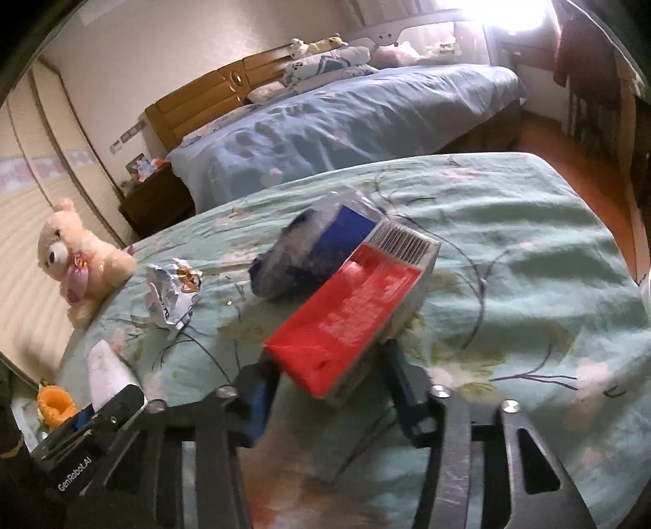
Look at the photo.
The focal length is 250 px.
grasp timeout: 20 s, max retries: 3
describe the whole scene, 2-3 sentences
It's a bedroom seen past two black gripper jaws, with a floral green cloth in the foreground holding a red and white box, a crumpled wrapper and a pink teddy bear. Behind it is a bed with a light blue cover and a wooden headboard, next to a dark nightstand. Bright light comes from the top right, above a reddish-brown floor.
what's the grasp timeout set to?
20 s
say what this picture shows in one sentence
A black gripper is at a red and white box with a barcode on a floral green cloth, with a bed in the background.
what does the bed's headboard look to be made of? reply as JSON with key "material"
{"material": "wood"}
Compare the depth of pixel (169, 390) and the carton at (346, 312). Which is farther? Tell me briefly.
Pixel (169, 390) is more distant.
